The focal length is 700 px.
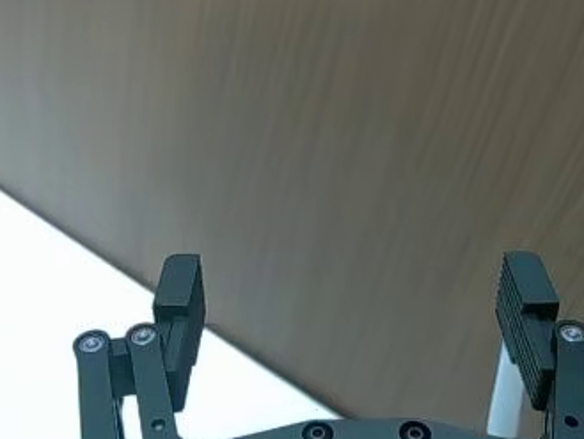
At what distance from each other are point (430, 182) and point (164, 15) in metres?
0.181

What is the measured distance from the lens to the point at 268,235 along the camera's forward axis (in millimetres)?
416

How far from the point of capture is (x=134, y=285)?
0.497 metres

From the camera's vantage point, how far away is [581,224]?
12.31 inches

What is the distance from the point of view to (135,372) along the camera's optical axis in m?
0.156

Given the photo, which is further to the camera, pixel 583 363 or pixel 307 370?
pixel 307 370

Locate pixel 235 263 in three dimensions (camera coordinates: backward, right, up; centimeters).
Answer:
(-44.0, -3.5, -2.7)

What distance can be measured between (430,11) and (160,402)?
23.0cm

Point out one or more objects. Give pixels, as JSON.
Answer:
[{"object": "straw", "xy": [503, 388]}]

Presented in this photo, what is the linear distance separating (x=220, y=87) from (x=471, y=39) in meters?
0.148

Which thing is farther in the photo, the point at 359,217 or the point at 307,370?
the point at 307,370

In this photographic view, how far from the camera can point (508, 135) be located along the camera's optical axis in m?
0.316

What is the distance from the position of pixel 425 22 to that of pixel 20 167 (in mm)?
340

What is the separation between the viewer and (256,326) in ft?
1.480

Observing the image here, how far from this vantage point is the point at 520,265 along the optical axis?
17.3 centimetres

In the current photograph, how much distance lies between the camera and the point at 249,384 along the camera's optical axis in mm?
449

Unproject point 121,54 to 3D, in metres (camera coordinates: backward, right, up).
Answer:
(-0.426, -0.105, 0.102)

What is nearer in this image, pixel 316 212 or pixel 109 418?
pixel 109 418
